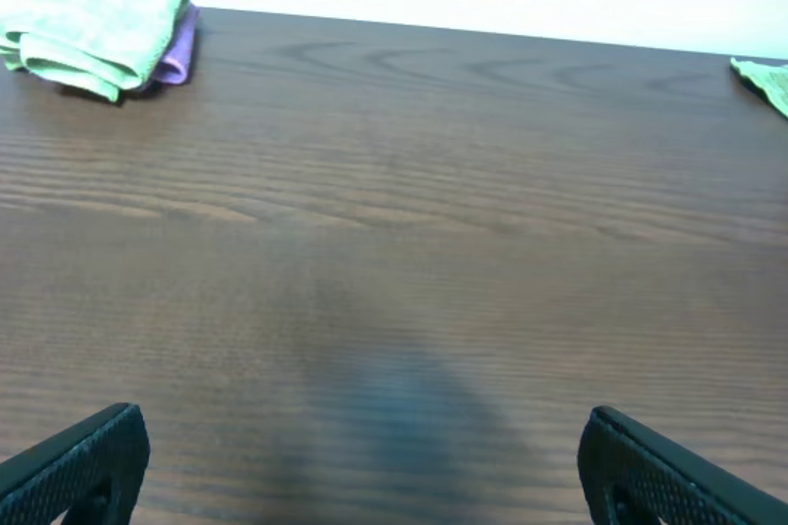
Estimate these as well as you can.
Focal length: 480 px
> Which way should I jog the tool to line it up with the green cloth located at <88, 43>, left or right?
left
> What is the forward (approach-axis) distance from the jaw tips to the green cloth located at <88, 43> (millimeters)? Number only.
321
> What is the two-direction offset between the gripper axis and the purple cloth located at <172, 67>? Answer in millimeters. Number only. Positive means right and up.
-161, 45
